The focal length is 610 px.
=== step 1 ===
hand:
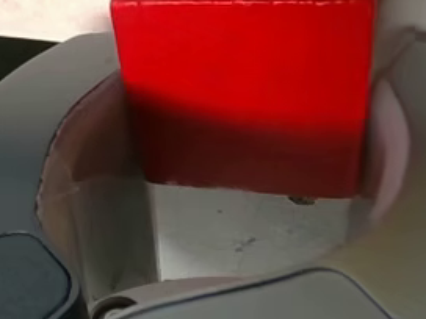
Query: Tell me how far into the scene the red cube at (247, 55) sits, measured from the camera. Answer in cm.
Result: The depth is 9.5 centimeters.
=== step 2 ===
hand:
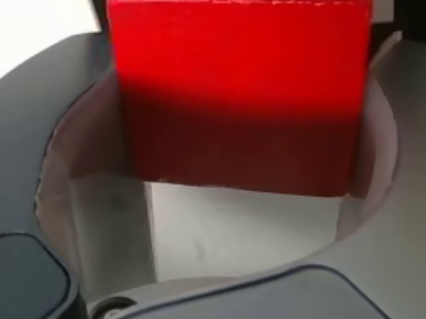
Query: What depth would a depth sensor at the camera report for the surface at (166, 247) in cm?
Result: I'd say 24.1 centimeters.
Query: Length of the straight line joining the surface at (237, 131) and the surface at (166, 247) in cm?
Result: That's roughly 14.2 centimeters.
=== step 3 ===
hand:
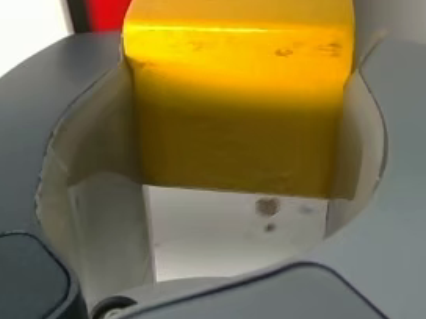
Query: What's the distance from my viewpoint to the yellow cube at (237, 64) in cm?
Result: Its depth is about 10.6 centimeters.
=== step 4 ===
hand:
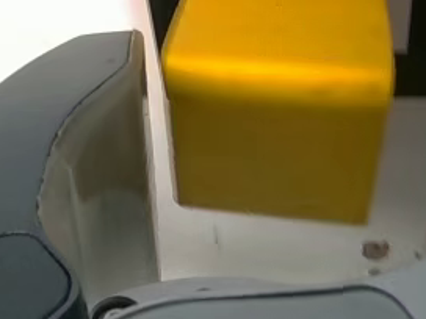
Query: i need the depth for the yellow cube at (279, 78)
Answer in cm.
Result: Estimated at 10.9 centimeters.
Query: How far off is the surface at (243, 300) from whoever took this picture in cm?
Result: The depth is 6.4 centimeters.
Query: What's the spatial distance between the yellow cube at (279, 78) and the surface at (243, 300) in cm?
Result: That's roughly 5.4 centimeters.
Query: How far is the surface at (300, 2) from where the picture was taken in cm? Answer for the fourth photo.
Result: Somewhere near 12.4 centimeters.
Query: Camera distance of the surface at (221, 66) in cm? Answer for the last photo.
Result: Depth: 11.1 centimeters.
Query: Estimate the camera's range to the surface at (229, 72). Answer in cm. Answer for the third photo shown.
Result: 10.7 centimeters.
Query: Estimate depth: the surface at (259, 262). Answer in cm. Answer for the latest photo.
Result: It's roughly 27.8 centimeters from the lens.
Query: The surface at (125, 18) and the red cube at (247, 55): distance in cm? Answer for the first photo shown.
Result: It comes to 2.0 centimeters.
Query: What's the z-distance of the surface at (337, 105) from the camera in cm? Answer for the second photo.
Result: Approximately 10.1 centimeters.
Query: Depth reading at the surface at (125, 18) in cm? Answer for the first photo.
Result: Approximately 9.4 centimeters.
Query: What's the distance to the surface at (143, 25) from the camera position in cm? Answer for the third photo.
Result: Roughly 10.4 centimeters.
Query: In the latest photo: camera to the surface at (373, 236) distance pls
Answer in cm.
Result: About 25.4 centimeters.
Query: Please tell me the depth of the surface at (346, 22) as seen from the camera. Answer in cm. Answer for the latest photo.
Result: I'd estimate 11.8 centimeters.
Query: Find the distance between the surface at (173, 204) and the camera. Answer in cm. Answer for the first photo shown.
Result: That's 18.4 centimeters.
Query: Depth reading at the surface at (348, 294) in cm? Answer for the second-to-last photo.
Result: About 6.4 centimeters.
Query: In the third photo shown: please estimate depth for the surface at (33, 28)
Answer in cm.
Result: Close to 24.0 centimeters.
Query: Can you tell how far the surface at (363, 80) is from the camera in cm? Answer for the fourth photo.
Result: Somewhere near 10.7 centimeters.
